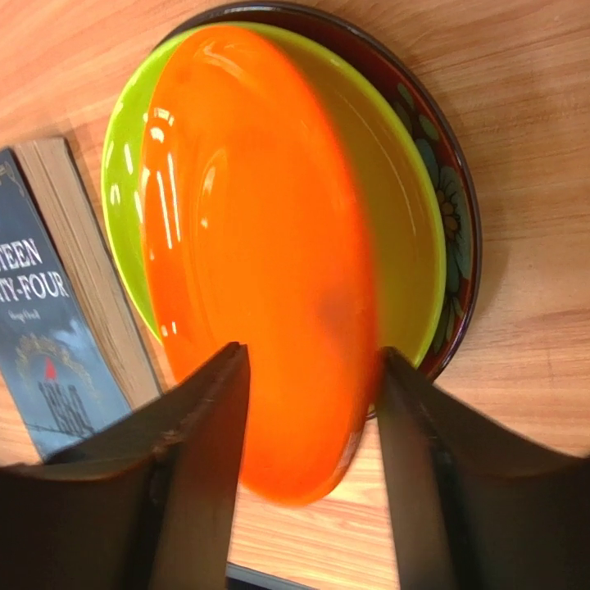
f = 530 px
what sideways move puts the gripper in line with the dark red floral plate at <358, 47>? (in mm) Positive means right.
14
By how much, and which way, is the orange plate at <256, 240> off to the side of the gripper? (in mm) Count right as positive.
-14
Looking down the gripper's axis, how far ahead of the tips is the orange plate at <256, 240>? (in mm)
22
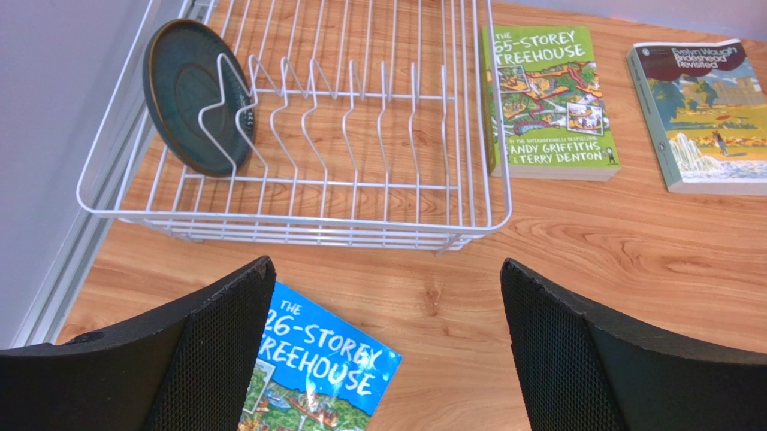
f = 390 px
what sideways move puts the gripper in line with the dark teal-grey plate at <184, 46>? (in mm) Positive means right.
-180
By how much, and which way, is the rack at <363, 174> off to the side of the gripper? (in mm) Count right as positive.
-28
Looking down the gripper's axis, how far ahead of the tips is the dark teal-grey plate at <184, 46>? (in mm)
250
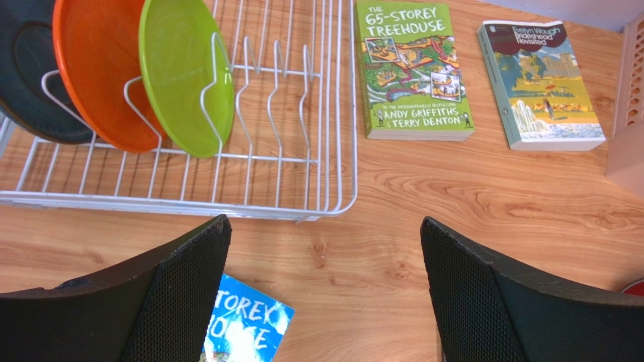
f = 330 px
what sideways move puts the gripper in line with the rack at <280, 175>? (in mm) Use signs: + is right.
-51
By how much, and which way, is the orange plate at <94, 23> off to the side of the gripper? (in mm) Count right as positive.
-182
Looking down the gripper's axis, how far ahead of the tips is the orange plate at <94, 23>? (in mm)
175
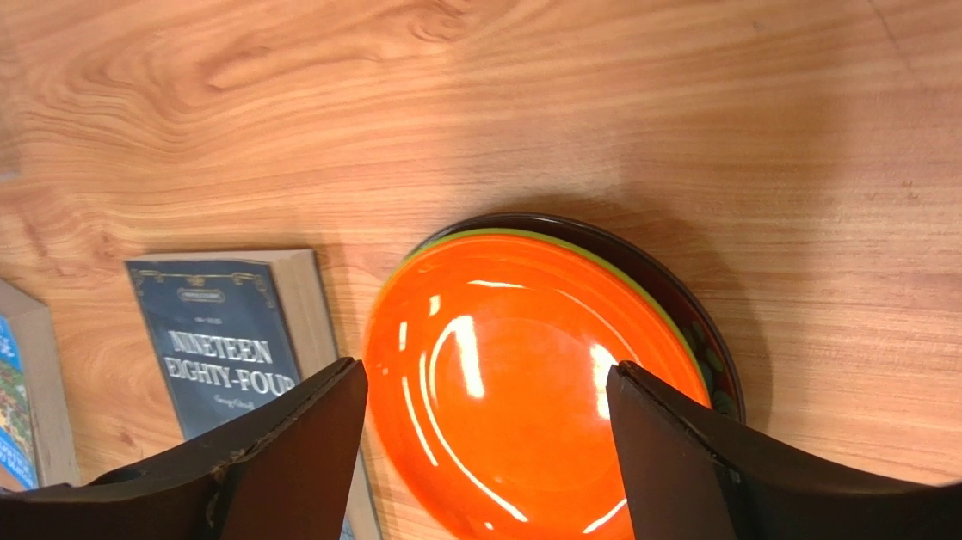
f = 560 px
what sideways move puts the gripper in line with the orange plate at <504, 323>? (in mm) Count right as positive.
8
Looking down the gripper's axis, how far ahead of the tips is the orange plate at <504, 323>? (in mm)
48
